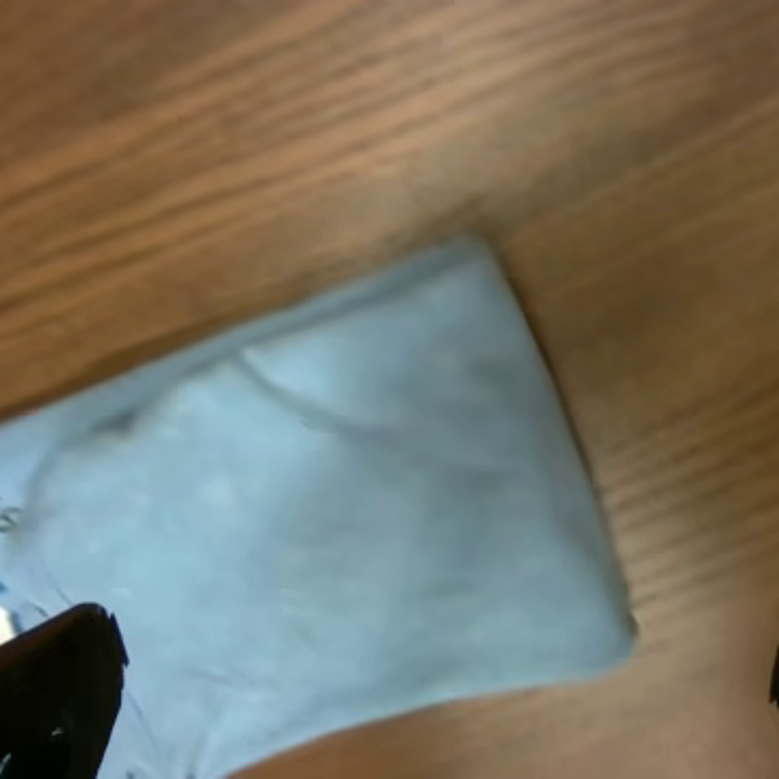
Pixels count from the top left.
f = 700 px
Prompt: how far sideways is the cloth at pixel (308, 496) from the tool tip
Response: Left 4.4 centimetres

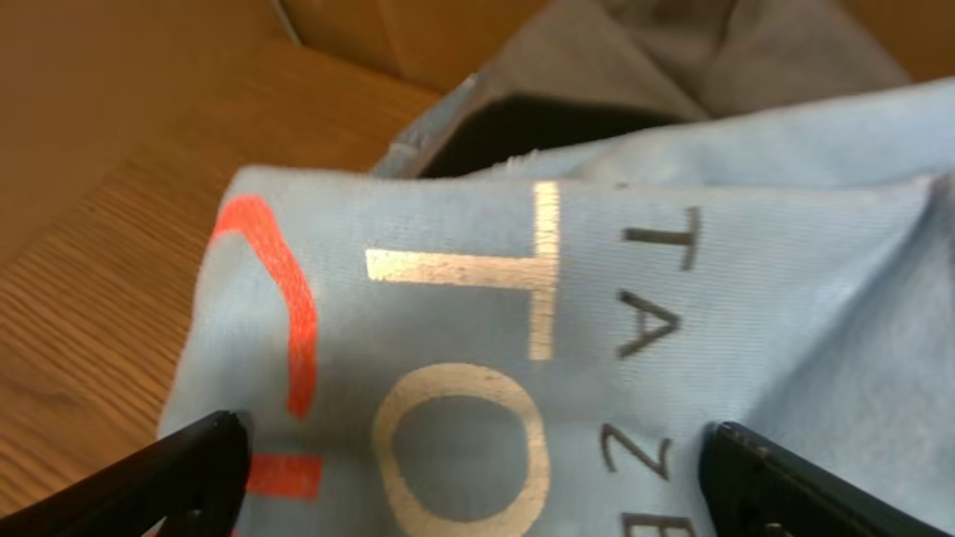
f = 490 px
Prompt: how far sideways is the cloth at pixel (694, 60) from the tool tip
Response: Right 7.4 centimetres

